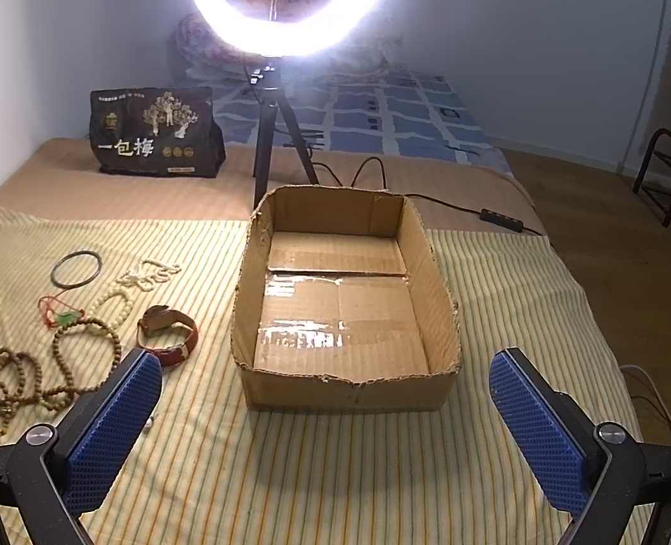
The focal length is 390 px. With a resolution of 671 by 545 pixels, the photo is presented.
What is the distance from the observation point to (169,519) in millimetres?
218

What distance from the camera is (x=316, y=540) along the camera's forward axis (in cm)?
22.1

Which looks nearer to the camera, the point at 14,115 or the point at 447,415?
the point at 447,415

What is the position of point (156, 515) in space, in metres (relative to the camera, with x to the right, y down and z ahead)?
(-0.125, 0.177, 0.219)

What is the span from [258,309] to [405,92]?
105.7cm

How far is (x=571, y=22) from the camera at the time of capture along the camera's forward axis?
1.255m

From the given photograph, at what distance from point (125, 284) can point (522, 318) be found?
17.26 inches

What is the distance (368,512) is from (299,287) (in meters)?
0.235

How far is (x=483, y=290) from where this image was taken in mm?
420

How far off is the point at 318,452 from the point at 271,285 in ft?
0.608

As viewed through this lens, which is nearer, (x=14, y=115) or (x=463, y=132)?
(x=14, y=115)

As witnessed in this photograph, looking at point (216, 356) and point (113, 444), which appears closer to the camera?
point (113, 444)

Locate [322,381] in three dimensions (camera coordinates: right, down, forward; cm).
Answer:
(-0.8, 7.3, 25.4)

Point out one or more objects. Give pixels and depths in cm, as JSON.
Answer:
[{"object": "cardboard box", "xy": [346, 391], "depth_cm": 26.4}]

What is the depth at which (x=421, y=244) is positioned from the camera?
0.400 m

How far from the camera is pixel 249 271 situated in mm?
352

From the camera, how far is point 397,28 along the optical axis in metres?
1.036

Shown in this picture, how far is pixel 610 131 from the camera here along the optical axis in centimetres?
155.6
